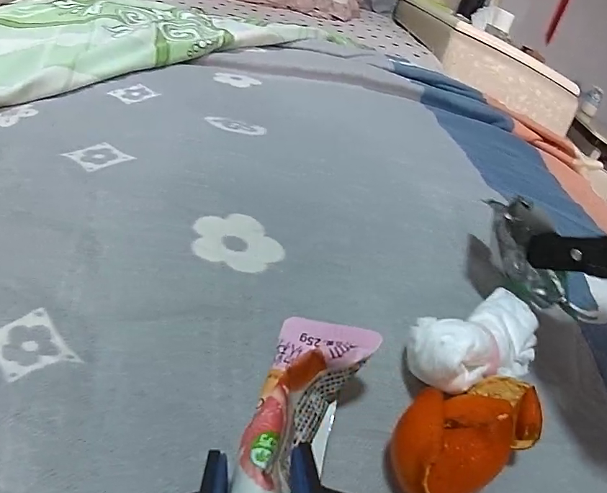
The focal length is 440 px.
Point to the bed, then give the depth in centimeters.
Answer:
(39, 222), 20.7 centimeters

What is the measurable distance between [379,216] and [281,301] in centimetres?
11.0

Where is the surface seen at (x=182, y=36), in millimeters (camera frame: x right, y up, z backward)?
(-142, 278, -509)

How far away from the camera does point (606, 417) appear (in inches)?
7.83

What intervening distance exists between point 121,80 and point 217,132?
0.150 metres

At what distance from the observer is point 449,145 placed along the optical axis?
42.9 centimetres

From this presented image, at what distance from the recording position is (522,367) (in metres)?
0.194

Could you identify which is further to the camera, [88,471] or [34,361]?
[34,361]

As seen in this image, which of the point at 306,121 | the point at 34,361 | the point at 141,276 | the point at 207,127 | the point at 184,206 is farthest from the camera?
the point at 306,121

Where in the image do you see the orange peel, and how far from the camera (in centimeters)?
(460, 439), 13.5 centimeters

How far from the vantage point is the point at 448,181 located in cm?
36.0

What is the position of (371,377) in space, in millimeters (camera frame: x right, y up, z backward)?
(30, -55, -182)

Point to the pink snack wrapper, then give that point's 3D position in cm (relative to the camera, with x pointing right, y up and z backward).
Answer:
[284, 439], at (-0.5, -5.6, -12.0)

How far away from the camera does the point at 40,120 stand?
298mm

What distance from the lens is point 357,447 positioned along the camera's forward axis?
153 millimetres

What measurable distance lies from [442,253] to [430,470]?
0.165 m

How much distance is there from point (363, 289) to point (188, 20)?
54.3 cm

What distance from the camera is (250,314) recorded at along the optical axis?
0.634 feet

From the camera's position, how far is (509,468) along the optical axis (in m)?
0.160

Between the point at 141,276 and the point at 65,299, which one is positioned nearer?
the point at 65,299
